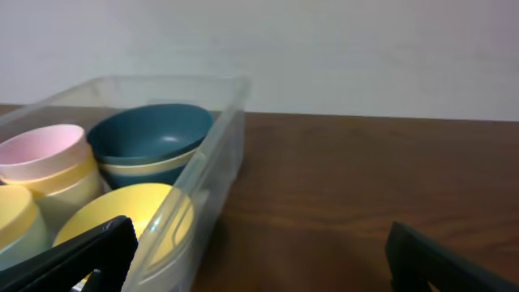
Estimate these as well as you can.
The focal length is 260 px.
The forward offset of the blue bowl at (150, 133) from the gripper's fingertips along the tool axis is 30 centimeters.
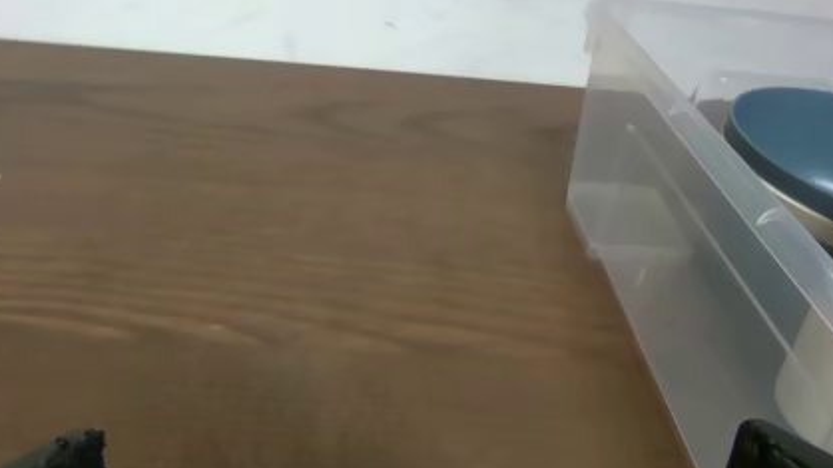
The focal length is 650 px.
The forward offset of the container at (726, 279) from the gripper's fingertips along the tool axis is 15 centimeters.
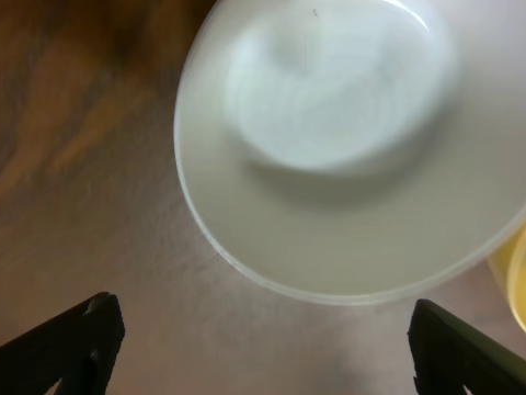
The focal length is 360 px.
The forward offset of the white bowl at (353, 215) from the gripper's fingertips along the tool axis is 7 centimeters.
